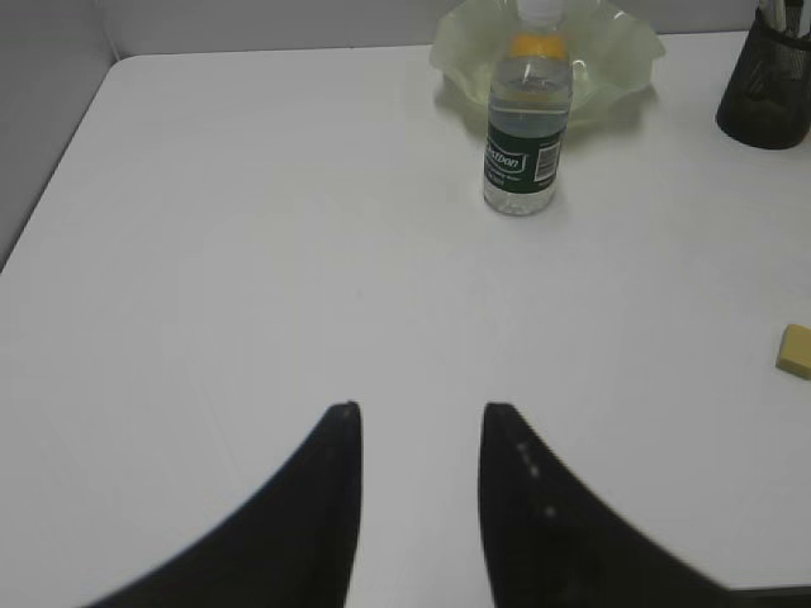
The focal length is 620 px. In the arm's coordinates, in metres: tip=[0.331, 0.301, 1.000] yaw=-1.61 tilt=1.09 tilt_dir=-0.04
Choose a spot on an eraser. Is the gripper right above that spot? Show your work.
Eraser: pixel (793, 352)
Spot straight below the gripper: below the picture
Offset right in the picture ≈ 0.245 m
Offset up in the picture ≈ 0.178 m
Picture right, in the arm's axes = (cos(yaw), sin(yaw)) = (cos(-1.61), sin(-1.61)) = (-0.039, -0.999)
Picture up, in the arm's axes = (-sin(yaw), cos(yaw)) = (0.999, -0.039)
Move = offset right × picture right + offset up × picture up = 0.245 × (-0.039, -0.999) + 0.178 × (0.999, -0.039) = (0.168, -0.252) m
Target = tip + move = (0.331, 0.301) + (0.168, -0.252) = (0.499, 0.049) m
Length of the move = √(0.168² + (-0.252)²) = 0.303 m
Lined up (within 0.02 m)? 0.303 ≥ 0.02, so no
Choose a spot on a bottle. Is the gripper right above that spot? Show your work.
Bottle: pixel (527, 120)
Spot straight below the gripper: below the picture
Offset right in the picture ≈ 0.083 m
Offset up in the picture ≈ 0.320 m
Picture right, in the arm's axes = (cos(yaw), sin(yaw)) = (cos(-1.61), sin(-1.61)) = (-0.039, -0.999)
Picture up, in the arm's axes = (-sin(yaw), cos(yaw)) = (0.999, -0.039)
Move = offset right × picture right + offset up × picture up = 0.083 × (-0.039, -0.999) + 0.320 × (0.999, -0.039) = (0.316, -0.095) m
Target = tip + move = (0.331, 0.301) + (0.316, -0.095) = (0.647, 0.206) m
Length of the move = √(0.316² + (-0.095)²) = 0.330 m
Lined up (within 0.02 m)? 0.330 ≥ 0.02, so no
